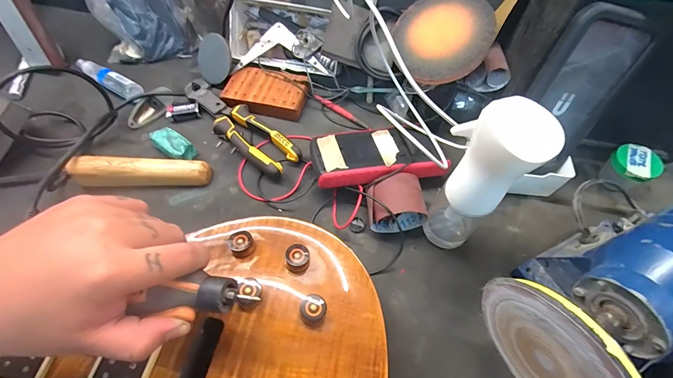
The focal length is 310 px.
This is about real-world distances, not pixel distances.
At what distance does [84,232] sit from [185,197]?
0.697 feet

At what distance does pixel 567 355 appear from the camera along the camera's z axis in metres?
0.204

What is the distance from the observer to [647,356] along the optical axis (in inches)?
8.98

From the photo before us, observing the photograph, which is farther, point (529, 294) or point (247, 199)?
point (247, 199)

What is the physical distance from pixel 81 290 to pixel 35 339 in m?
0.044

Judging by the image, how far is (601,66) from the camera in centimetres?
31.3

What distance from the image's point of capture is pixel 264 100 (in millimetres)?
460

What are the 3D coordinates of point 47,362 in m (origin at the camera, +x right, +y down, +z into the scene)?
(-0.240, 0.144, 0.259)

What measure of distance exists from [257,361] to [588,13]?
422mm

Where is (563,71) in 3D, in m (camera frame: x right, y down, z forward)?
(0.227, -0.118, 0.313)

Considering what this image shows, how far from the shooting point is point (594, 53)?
1.002 ft

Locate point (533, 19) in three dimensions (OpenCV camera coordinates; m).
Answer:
(0.229, -0.197, 0.362)

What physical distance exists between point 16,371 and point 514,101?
45.4cm

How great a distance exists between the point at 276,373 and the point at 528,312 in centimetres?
20.5

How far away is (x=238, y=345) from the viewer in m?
0.273

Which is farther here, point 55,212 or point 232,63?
point 232,63

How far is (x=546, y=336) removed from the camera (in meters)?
0.215

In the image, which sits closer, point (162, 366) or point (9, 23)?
point (162, 366)

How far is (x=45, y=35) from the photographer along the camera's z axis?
1.640 feet

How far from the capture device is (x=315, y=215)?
395 millimetres

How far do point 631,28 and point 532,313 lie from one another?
280 millimetres

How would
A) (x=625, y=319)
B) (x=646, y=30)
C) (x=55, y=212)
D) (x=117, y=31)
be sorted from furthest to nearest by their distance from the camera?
1. (x=117, y=31)
2. (x=646, y=30)
3. (x=625, y=319)
4. (x=55, y=212)

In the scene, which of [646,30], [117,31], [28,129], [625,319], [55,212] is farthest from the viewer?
[117,31]
